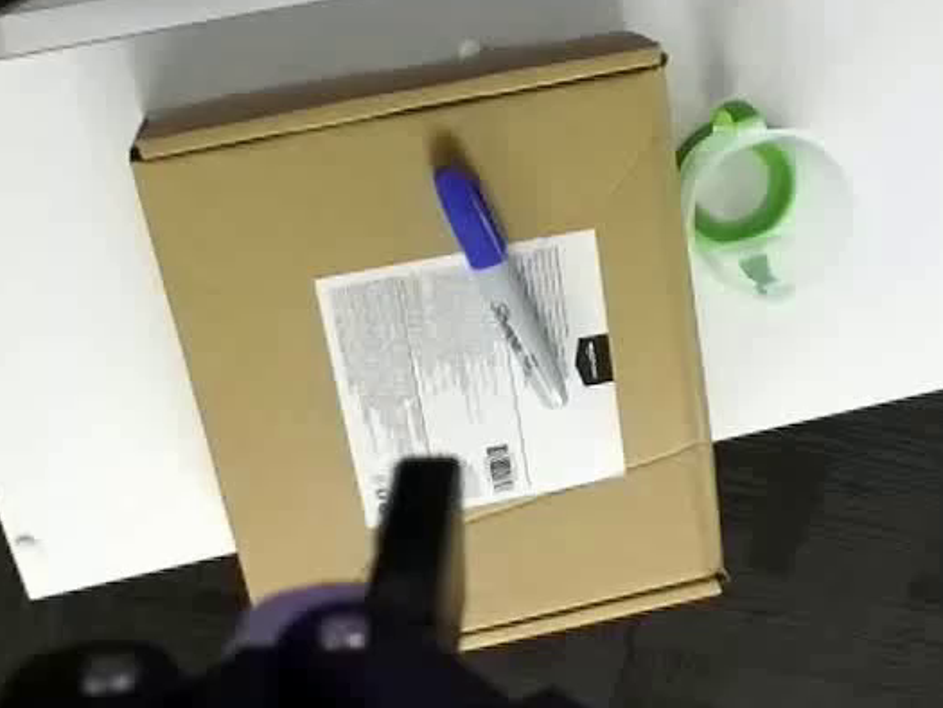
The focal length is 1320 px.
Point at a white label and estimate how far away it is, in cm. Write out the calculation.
Location: (442, 399)
Edges: (339, 403), (610, 354)
Span in the image = sqrt((610 - 339)^2 + (403 - 354)^2) = 275 px
True span ≈ 13.9 cm
Depth = focal length * true span / span in the image = 1320 * 13.9 / 275 = 66.7 cm
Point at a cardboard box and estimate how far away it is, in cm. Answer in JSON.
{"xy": [282, 175], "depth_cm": 61.1}
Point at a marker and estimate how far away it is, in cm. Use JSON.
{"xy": [482, 243], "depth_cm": 62.5}
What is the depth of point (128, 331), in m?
0.710
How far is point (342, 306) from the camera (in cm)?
64.1
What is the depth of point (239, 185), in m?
0.609
